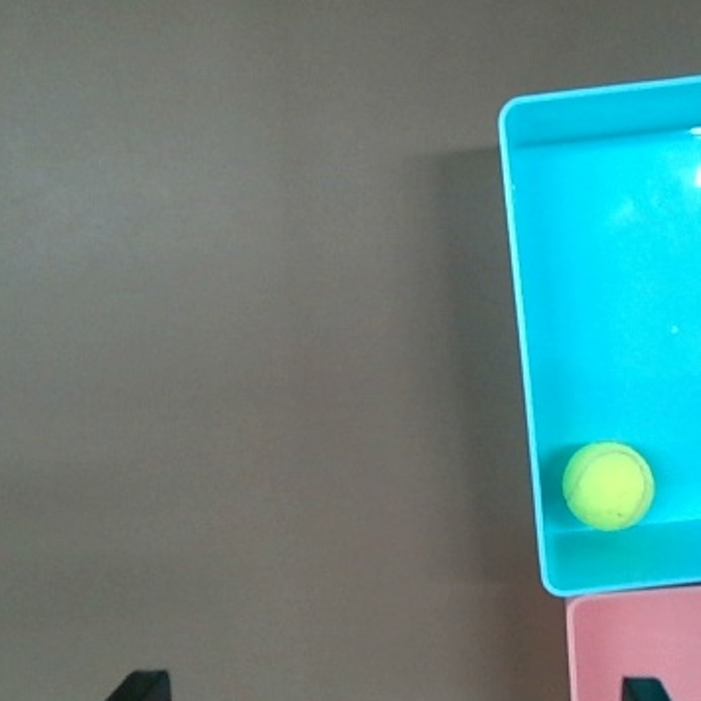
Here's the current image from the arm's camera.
Which side edge of the image is the ball not close to, right or left? -> Left
Is the ball neither right of the centre nor in the exact middle of the photo? -> No
